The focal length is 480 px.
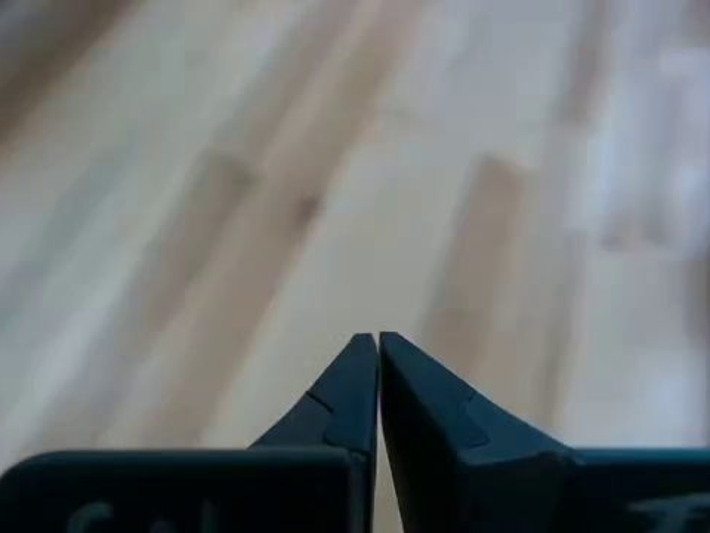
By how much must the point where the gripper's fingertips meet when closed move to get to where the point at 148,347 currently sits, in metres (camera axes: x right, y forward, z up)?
(-0.117, 0.144, -0.023)

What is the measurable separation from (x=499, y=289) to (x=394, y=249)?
0.261 feet

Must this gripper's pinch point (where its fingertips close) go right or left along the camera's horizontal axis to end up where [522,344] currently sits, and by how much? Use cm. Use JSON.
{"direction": "right", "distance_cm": 10.7}

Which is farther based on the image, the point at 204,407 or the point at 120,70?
the point at 120,70

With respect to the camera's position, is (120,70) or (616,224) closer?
(120,70)

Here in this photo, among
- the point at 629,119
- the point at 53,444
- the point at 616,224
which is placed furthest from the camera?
the point at 629,119

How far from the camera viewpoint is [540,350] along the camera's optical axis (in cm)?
32.8

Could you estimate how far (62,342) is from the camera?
24.1 centimetres

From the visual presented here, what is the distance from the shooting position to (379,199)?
1.086ft

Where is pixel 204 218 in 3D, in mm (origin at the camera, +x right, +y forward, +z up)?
(-92, 288, 29)

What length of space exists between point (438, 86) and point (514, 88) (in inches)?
2.87

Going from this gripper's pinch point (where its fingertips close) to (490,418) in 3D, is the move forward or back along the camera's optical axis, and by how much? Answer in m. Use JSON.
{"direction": "back", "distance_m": 0.042}

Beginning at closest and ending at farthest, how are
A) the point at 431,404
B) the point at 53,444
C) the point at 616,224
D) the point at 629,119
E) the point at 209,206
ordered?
the point at 431,404 < the point at 53,444 < the point at 209,206 < the point at 616,224 < the point at 629,119

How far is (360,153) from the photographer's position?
13.35 inches

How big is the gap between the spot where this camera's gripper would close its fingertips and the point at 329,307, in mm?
184

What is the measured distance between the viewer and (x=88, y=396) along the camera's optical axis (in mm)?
237

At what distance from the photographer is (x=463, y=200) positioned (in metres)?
0.352

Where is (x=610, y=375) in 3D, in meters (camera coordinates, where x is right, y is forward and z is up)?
(0.177, 0.339, -0.076)

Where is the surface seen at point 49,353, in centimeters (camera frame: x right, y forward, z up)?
(-15.8, 23.8, -4.5)

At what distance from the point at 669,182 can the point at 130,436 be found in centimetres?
46.1

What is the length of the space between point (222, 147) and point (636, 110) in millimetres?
377

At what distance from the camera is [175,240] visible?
10.95 inches

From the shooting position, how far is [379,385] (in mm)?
85

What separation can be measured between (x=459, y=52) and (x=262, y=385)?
315 mm

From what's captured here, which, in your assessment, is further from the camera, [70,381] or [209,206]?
[209,206]

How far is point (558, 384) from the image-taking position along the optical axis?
323 millimetres

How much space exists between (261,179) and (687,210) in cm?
36.4
